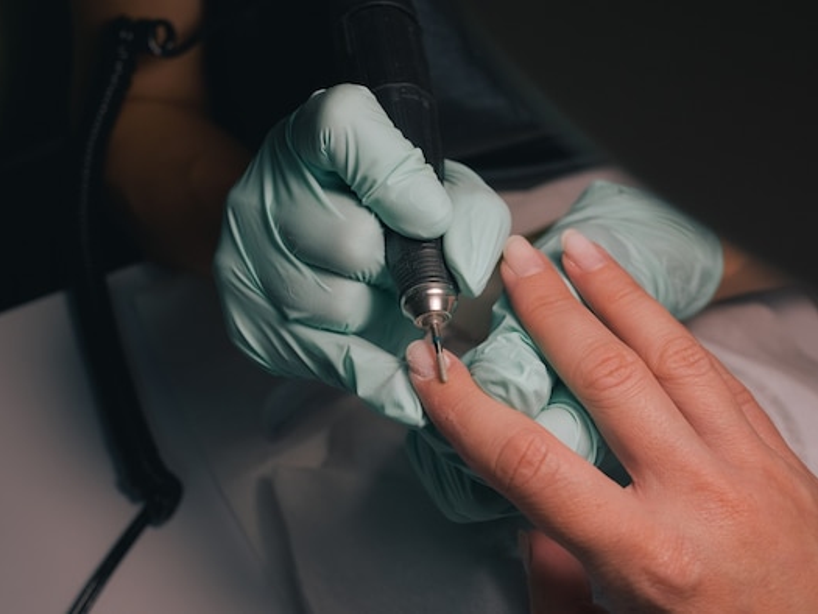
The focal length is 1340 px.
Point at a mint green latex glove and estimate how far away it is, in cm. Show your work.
Position in the image: (338, 247)
Endpoints: (310, 377), (376, 100)
Span in the image = √((376 − 310)² + (377 − 100)²) = 285 px
Real span ≈ 9.0 cm
Distance = focal length × real span ÷ span in the image = 1340 × 9.0 ÷ 285 = 42.3 cm
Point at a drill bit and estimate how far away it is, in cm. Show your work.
Position in the image: (438, 348)
Endpoints: (433, 318), (444, 382)
Span in the image = √((444 − 433)² + (382 − 318)²) = 65 px
Real span ≈ 1.9 cm
Distance = focal length × real span ÷ span in the image = 1340 × 1.9 ÷ 65 = 39.2 cm
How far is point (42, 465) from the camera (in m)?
0.509
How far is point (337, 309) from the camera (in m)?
0.431
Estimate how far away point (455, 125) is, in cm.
56.7
